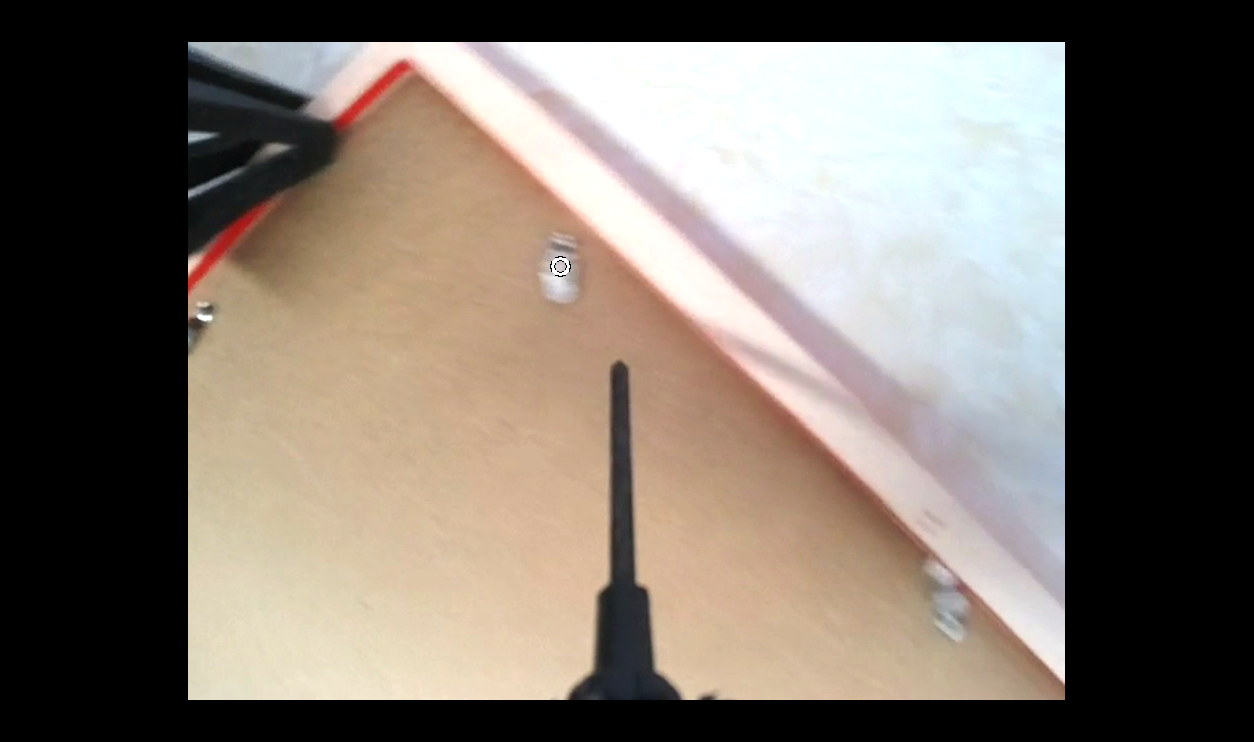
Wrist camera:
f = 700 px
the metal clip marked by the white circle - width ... 12 mm
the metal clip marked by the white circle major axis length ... 22 mm
